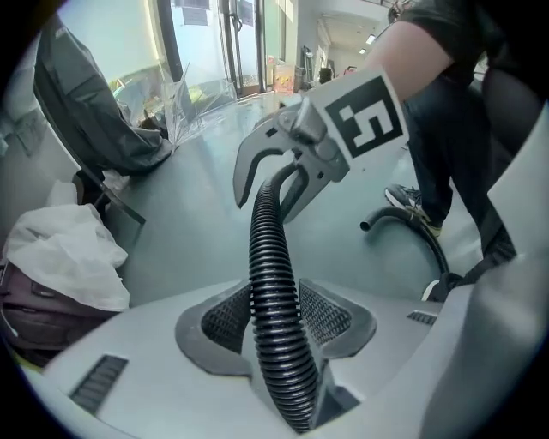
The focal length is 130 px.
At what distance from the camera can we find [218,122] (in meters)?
0.85

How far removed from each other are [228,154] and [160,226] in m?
0.44

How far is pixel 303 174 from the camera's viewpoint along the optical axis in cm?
14.8

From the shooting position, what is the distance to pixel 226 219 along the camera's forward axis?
1.286 ft

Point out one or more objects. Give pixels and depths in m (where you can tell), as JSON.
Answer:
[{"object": "shoe", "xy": [403, 198]}, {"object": "white bag", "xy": [69, 249]}, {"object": "marker cube", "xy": [364, 121]}, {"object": "grey-green floor", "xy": [190, 224], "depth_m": 0.381}]

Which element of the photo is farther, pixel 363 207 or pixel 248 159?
pixel 363 207

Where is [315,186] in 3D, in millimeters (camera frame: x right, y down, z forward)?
(49, -38, 151)

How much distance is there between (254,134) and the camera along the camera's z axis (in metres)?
0.11

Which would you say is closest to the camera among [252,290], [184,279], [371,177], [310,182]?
[252,290]

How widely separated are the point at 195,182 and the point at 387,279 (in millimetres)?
765

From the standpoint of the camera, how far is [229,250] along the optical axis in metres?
0.34

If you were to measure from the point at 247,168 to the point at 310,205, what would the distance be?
31.5 cm

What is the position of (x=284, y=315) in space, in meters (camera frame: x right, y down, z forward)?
(0.007, 0.075, 0.086)

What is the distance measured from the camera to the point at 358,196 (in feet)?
1.43

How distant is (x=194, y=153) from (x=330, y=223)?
2.494ft

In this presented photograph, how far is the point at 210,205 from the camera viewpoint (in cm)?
42.0

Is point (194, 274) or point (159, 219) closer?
point (194, 274)

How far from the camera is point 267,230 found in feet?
0.43
